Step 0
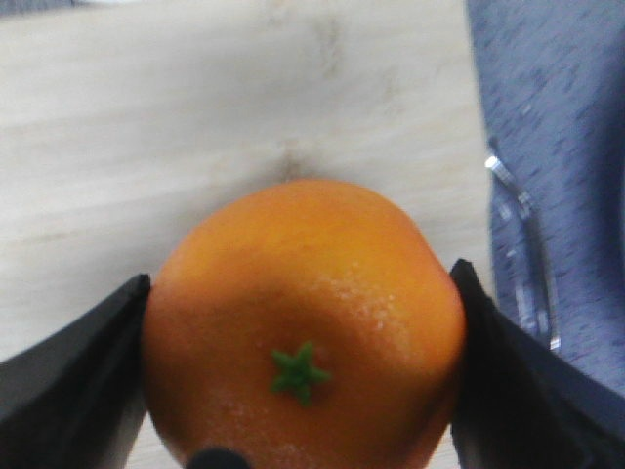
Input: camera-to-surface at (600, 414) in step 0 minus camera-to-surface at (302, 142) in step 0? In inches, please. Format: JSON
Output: {"answer_in": -4}
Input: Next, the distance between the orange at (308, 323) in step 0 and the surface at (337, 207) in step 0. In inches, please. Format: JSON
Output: {"answer_in": 1}
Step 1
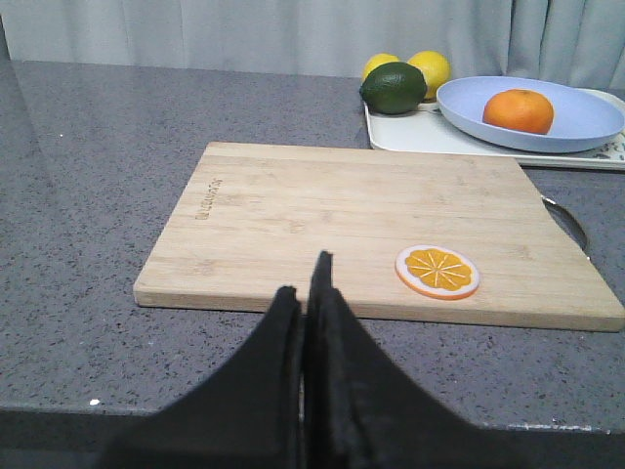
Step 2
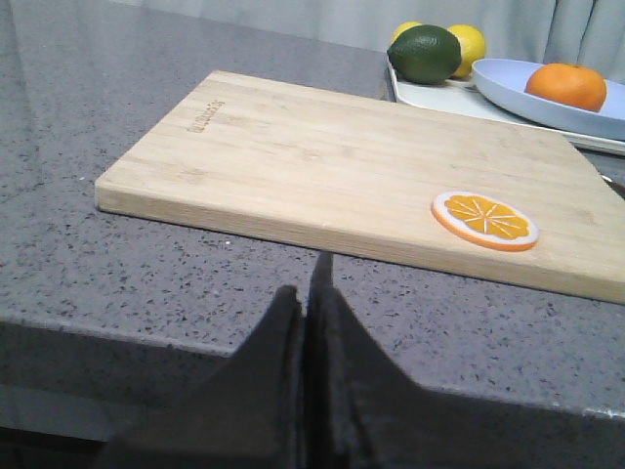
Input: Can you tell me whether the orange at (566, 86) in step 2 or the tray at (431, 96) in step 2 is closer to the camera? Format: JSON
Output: {"answer": "orange"}
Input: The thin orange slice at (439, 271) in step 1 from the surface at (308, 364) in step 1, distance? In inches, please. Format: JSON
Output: {"answer_in": 10}
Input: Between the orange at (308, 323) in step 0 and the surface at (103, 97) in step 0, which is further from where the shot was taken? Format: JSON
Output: {"answer": "surface at (103, 97) in step 0"}
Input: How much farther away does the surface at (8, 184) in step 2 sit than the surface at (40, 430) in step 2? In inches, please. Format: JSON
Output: {"answer_in": 2}
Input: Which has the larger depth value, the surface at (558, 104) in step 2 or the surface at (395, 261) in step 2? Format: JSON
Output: {"answer": "surface at (558, 104) in step 2"}
